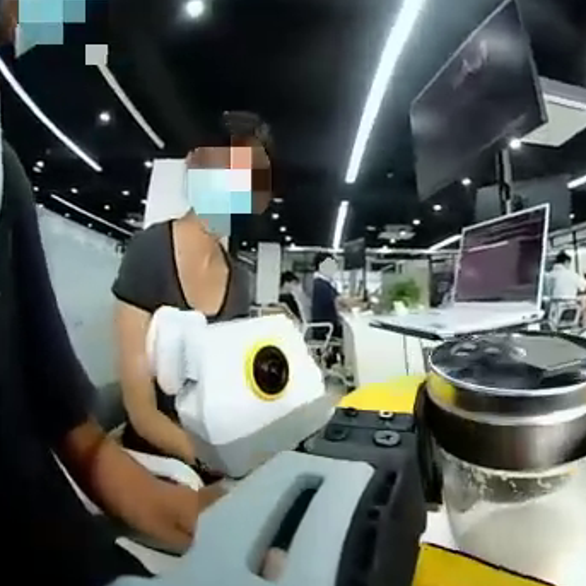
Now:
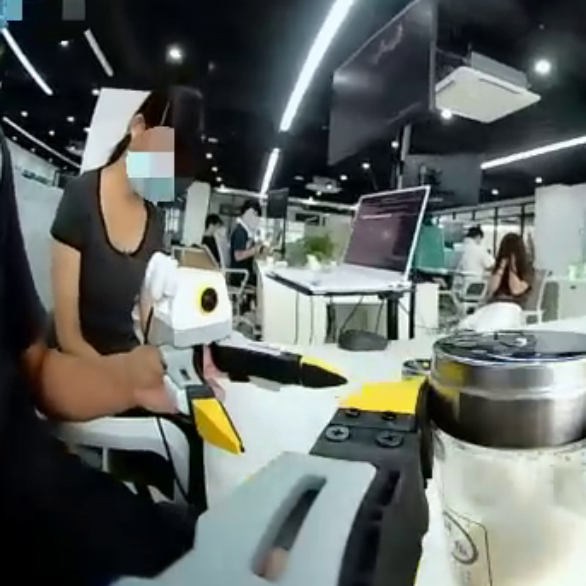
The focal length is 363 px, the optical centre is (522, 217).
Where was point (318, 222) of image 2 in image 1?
[395, 270]
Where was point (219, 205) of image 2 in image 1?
[292, 263]
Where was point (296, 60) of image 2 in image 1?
[353, 112]
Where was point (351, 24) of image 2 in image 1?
[403, 67]
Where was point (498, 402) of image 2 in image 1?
moved
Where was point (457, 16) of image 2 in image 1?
hidden
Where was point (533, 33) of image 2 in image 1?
out of view
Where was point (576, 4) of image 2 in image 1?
out of view
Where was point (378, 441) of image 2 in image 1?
on the gripper
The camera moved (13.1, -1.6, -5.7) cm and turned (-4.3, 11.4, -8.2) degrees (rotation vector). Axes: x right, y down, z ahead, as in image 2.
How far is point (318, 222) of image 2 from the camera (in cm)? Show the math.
In image 1: (395, 270)
Lens distortion: too large to triangulate
Depth by eye ≈ 572.6 cm
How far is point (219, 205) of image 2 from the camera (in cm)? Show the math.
In image 1: (292, 263)
Lens distortion: too large to triangulate
Depth by eye ≈ 529.0 cm
